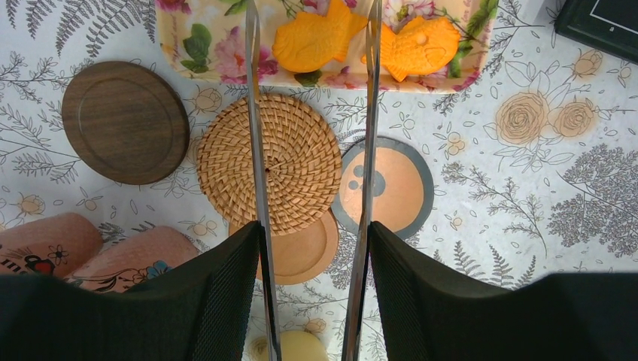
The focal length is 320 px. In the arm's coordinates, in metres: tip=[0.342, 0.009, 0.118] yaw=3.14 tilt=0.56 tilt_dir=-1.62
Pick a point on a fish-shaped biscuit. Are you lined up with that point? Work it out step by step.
Fish-shaped biscuit: pixel (313, 37)
Going straight down, the gripper lands at: (314, 169)
Error right in the image ~ 0.000 m
Error up in the image ~ 0.088 m
Image right, in the arm's axes = (cos(yaw), sin(yaw)) = (cos(3.14), sin(3.14)) = (-1.000, 0.002)
Image up, in the arm's axes = (-sin(yaw), cos(yaw)) = (-0.002, -1.000)
Move = error right * image right + error up * image up = 0.000 * (-1.000, 0.002) + 0.088 * (-0.002, -1.000) = (0.000, -0.088) m
Goal = tip + move = (0.342, 0.009) + (0.000, -0.088) = (0.342, -0.079) m
Length of the move = sqrt(0.000**2 + (-0.088)**2) = 0.088 m
Lined up (within 0.02 m)? 0.088 >= 0.02, so no
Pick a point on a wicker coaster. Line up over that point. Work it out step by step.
Wicker coaster: pixel (302, 156)
Going straight down, the gripper lands at: (314, 169)
Error right in the image ~ -0.008 m
Error up in the image ~ 0.009 m
Image right, in the arm's axes = (cos(yaw), sin(yaw)) = (cos(3.14), sin(3.14)) = (-1.000, 0.002)
Image up, in the arm's axes = (-sin(yaw), cos(yaw)) = (-0.002, -1.000)
Move = error right * image right + error up * image up = -0.008 * (-1.000, 0.002) + 0.009 * (-0.002, -1.000) = (0.008, -0.009) m
Goal = tip + move = (0.342, 0.009) + (0.008, -0.009) = (0.350, 0.000) m
Length of the move = sqrt(0.008**2 + (-0.009)**2) = 0.012 m
Lined up already (within 0.02 m)? 0.012 < 0.02, so yes
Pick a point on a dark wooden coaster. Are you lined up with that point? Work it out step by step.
Dark wooden coaster: pixel (125, 119)
Going straight down, the gripper lands at: (314, 169)
Error right in the image ~ -0.135 m
Error up in the image ~ 0.036 m
Image right, in the arm's axes = (cos(yaw), sin(yaw)) = (cos(3.14), sin(3.14)) = (-1.000, 0.002)
Image up, in the arm's axes = (-sin(yaw), cos(yaw)) = (-0.002, -1.000)
Move = error right * image right + error up * image up = -0.135 * (-1.000, 0.002) + 0.036 * (-0.002, -1.000) = (0.135, -0.036) m
Goal = tip + move = (0.342, 0.009) + (0.135, -0.036) = (0.477, -0.027) m
Length of the move = sqrt(0.135**2 + (-0.036)**2) = 0.140 m
Lined up (within 0.02 m)? 0.140 >= 0.02, so no
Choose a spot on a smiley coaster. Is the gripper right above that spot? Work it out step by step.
Smiley coaster: pixel (404, 184)
Going straight down, the gripper lands at: (314, 169)
Error right in the image ~ 0.072 m
Error up in the image ~ -0.017 m
Image right, in the arm's axes = (cos(yaw), sin(yaw)) = (cos(3.14), sin(3.14)) = (-1.000, 0.002)
Image up, in the arm's axes = (-sin(yaw), cos(yaw)) = (-0.002, -1.000)
Move = error right * image right + error up * image up = 0.072 * (-1.000, 0.002) + (-0.017) * (-0.002, -1.000) = (-0.072, 0.017) m
Goal = tip + move = (0.342, 0.009) + (-0.072, 0.017) = (0.270, 0.026) m
Length of the move = sqrt((-0.072)**2 + 0.017**2) = 0.074 m
Lined up (within 0.02 m)? 0.074 >= 0.02, so no
